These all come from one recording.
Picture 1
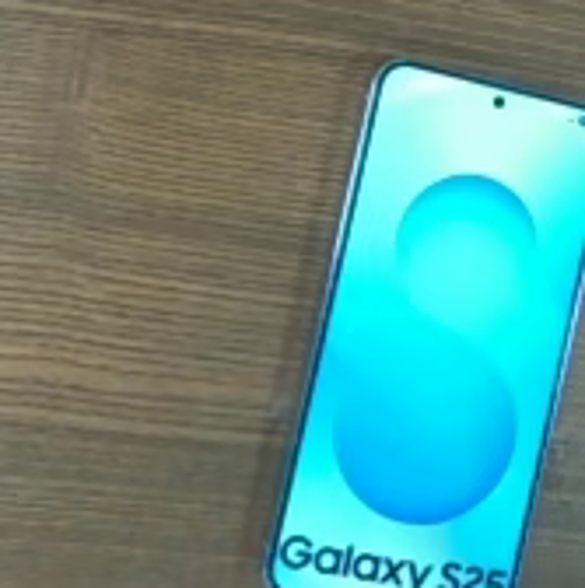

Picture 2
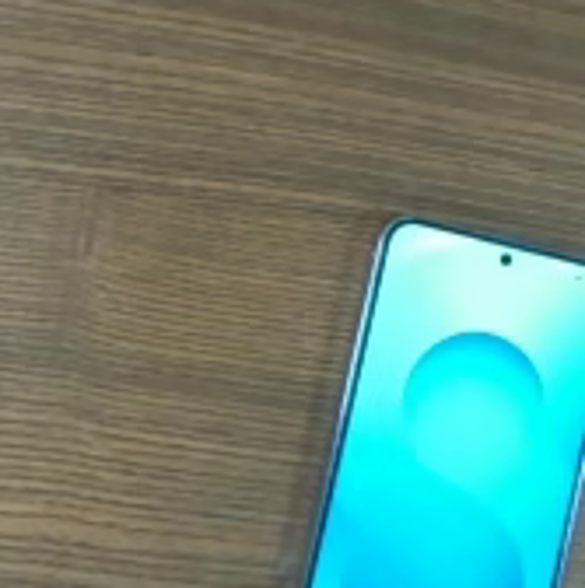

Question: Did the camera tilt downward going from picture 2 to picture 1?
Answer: yes

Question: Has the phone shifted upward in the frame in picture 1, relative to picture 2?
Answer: yes

